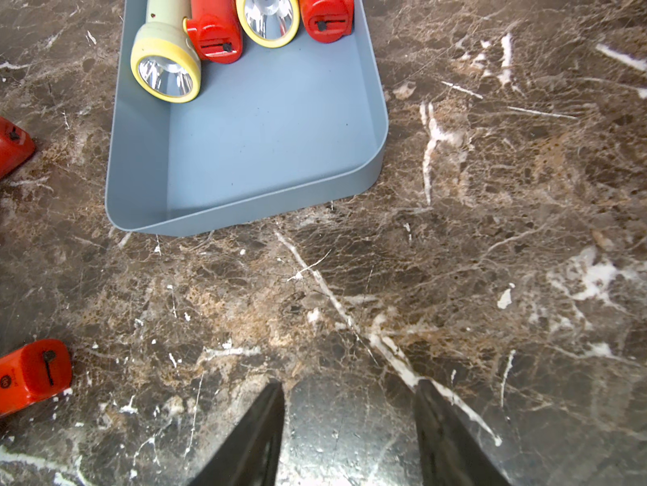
The distance from the camera to the point at (596, 435) is 0.121 meters.
Of the point at (139, 27) and the point at (540, 431), the more remote from the camera is the point at (139, 27).
The depth of the point at (612, 76) is 0.153 meters.
As far as I can tell, the point at (347, 462) is 0.151 meters from the camera.
Along the camera's viewing axis, the point at (323, 378) is 0.165 meters out.
As far as I can tell, the point at (313, 292) is 0.179 meters from the camera.
